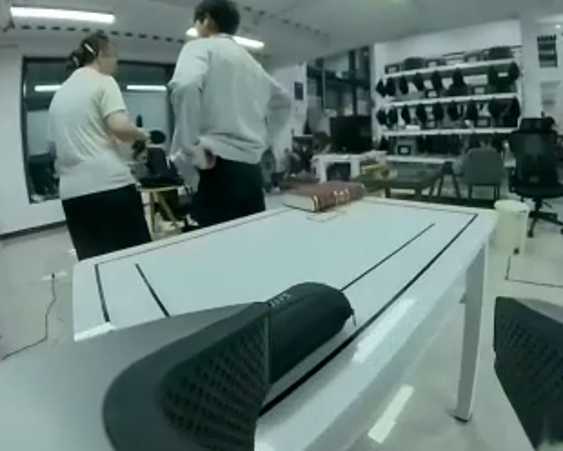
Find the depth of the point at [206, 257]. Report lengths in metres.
Approx. 0.583 m.

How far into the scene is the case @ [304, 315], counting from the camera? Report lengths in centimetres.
Approx. 27.2 cm.

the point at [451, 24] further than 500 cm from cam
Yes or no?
No.

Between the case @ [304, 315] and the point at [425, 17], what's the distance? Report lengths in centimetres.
Approx. 455.6 cm.

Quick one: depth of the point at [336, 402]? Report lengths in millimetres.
Approx. 227 mm.

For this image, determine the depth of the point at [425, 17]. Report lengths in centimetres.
Approx. 290.8 cm.

